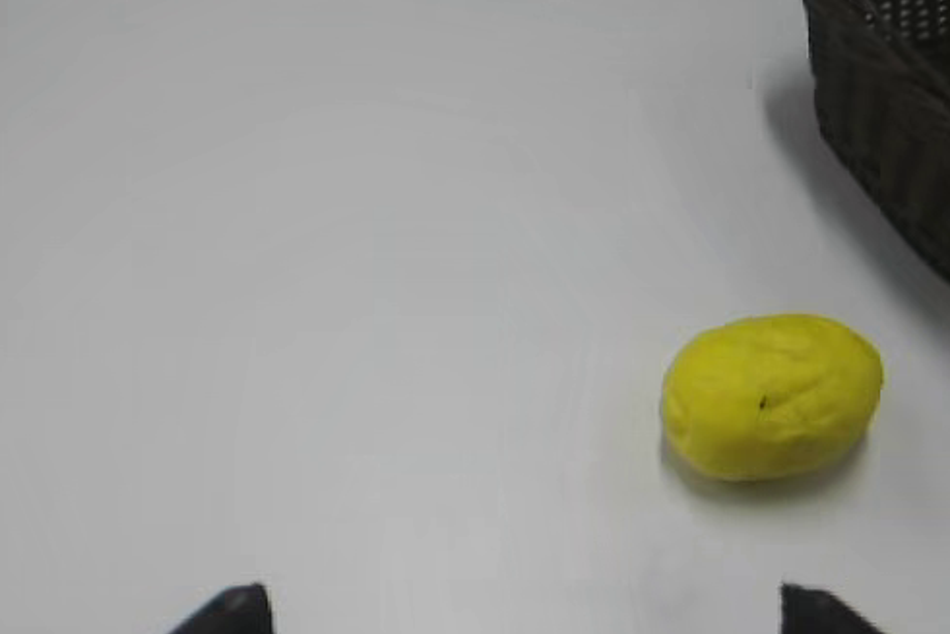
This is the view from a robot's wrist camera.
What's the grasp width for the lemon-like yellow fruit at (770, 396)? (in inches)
Something like 3.1 in.

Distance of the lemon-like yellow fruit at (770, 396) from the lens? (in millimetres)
It's about 336 mm away.

